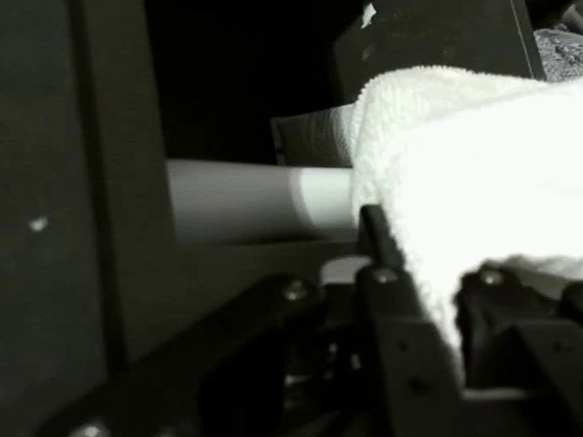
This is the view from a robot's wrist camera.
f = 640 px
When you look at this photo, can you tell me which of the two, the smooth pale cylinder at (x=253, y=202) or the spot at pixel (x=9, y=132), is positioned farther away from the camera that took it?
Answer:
smooth pale cylinder at (x=253, y=202)
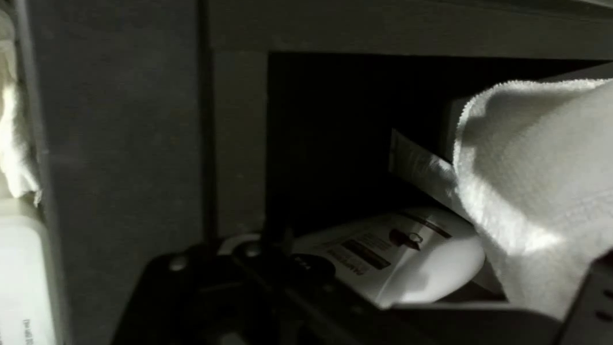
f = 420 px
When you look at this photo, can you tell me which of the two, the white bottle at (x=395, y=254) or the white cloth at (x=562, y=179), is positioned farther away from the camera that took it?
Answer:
white bottle
